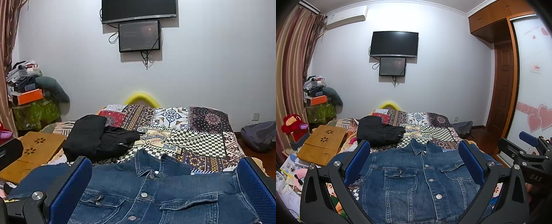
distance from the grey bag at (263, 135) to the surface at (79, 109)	6.5 ft.
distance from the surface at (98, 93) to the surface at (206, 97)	3.7 ft.
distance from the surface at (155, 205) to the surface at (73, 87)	5.8 ft.
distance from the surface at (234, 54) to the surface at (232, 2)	1.8 ft.
